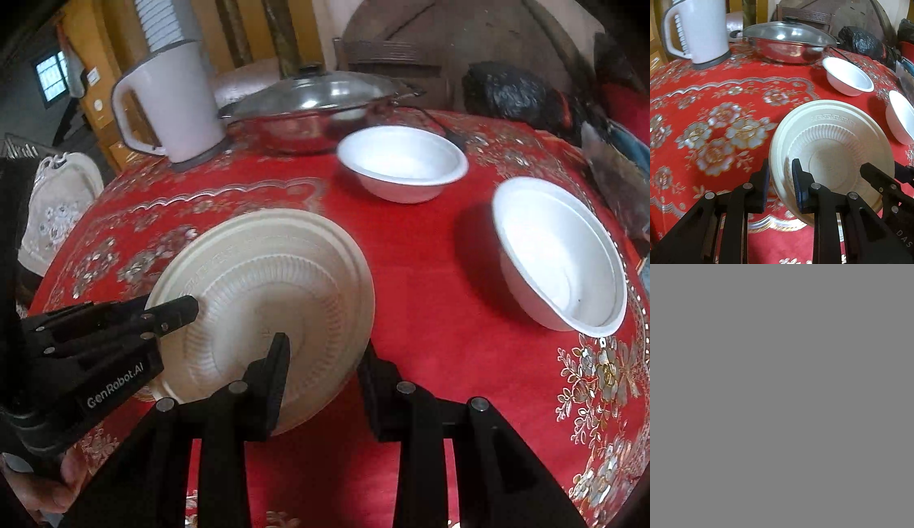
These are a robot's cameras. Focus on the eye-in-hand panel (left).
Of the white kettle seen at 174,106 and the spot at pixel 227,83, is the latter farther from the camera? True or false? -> True
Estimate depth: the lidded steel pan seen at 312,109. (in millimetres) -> 234
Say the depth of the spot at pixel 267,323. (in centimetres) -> 17.0
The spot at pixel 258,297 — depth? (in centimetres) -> 18.1
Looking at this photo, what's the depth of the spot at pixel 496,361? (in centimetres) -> 13.7
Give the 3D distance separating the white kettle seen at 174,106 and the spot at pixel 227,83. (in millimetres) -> 607
